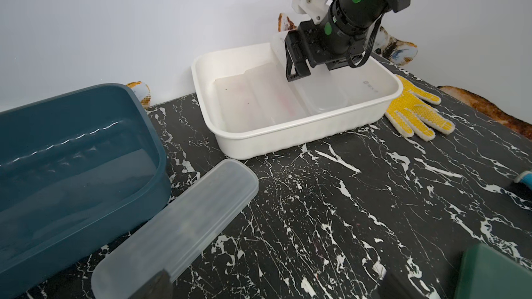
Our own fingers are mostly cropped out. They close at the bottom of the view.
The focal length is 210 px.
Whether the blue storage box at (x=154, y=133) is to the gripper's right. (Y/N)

N

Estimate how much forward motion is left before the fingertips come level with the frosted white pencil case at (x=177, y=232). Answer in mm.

roughly 140 millimeters

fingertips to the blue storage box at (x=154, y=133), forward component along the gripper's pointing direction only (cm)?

roughly 21.6 centimeters

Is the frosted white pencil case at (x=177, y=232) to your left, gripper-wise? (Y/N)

Y

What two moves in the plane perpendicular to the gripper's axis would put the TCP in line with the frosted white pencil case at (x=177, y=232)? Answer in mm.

left 128 millimeters, down 110 millimeters

